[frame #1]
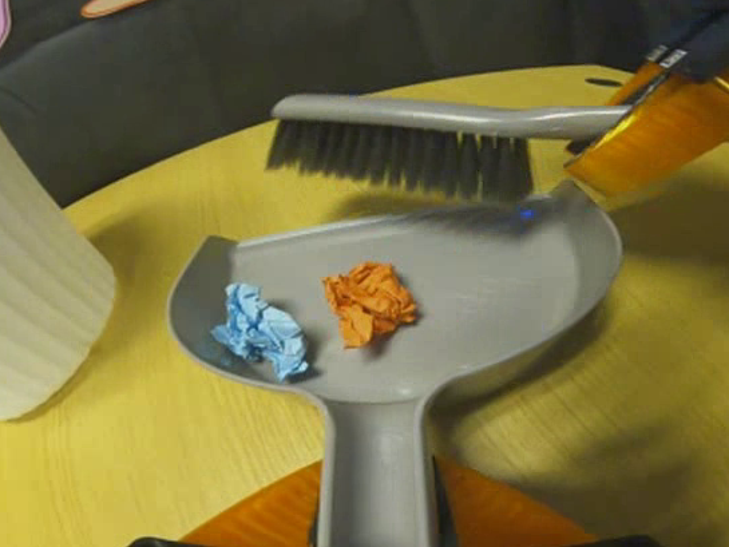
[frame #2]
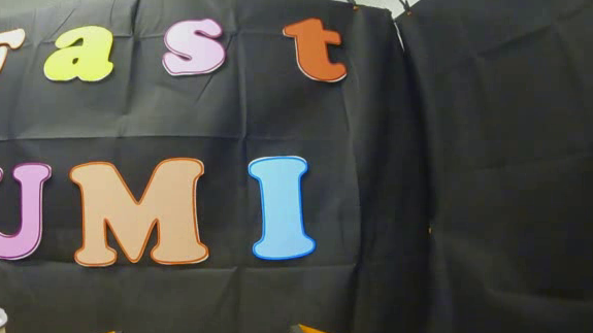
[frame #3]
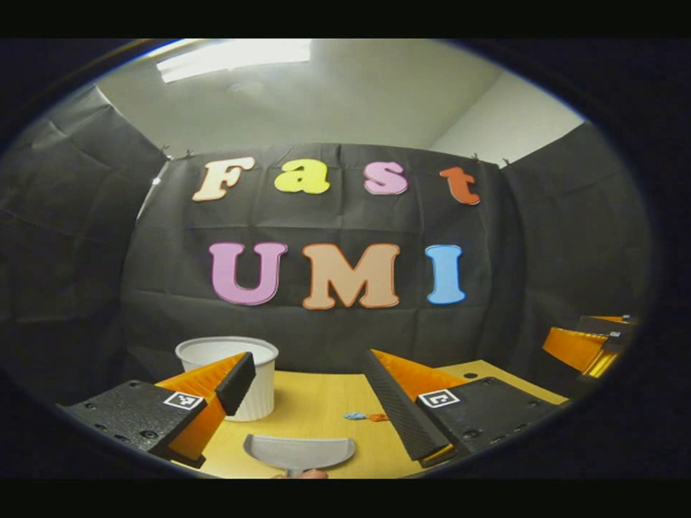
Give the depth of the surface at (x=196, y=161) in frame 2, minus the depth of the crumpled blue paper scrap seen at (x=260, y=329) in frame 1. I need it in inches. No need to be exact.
21 inches
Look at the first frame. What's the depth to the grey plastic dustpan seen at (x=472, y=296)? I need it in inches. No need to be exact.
8 inches
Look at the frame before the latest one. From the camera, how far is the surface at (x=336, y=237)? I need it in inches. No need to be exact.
32 inches
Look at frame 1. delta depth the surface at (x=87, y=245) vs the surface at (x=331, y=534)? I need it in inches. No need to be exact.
7 inches
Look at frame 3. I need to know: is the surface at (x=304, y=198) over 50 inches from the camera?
no
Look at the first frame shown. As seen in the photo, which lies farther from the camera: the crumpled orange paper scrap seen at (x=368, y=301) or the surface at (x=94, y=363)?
the surface at (x=94, y=363)
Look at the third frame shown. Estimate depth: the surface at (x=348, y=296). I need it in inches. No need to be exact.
24 inches
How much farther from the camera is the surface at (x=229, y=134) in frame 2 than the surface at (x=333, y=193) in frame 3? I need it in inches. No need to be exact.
5 inches
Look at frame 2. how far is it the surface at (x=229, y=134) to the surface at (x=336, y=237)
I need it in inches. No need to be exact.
15 inches
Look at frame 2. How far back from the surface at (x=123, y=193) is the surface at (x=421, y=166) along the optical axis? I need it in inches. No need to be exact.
11 inches
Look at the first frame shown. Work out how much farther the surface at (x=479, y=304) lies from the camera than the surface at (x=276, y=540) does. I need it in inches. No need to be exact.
5 inches
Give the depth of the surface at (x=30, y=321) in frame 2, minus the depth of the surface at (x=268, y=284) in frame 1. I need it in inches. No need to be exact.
11 inches
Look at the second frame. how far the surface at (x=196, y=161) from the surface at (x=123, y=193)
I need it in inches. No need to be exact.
7 inches
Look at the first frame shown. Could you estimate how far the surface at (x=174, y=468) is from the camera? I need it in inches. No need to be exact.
7 inches
